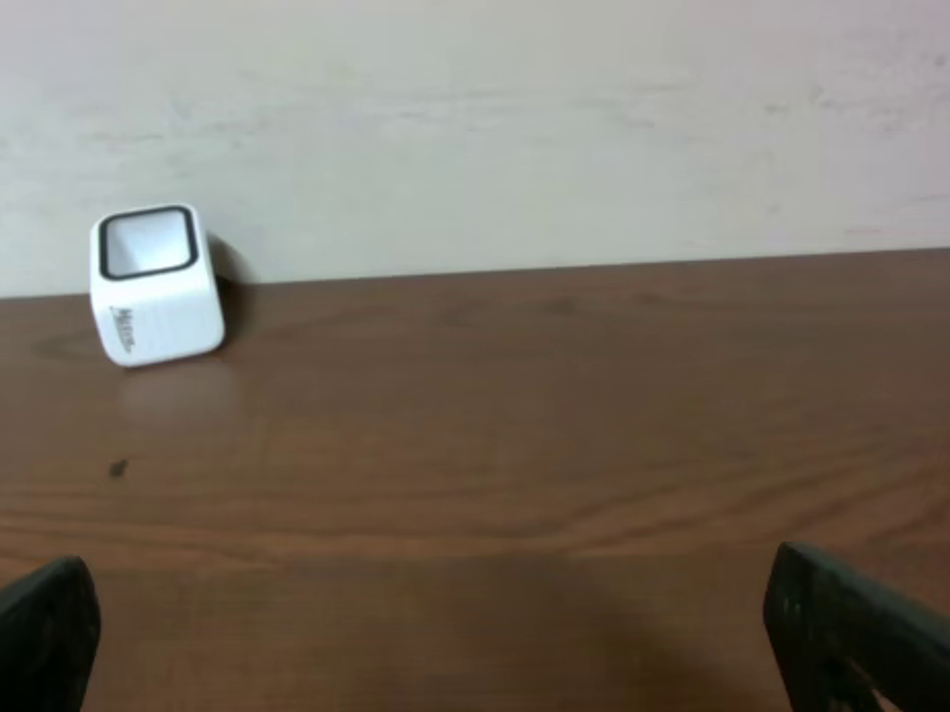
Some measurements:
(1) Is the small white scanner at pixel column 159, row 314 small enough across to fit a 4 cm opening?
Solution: no
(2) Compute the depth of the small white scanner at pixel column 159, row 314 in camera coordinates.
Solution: 47.6 cm
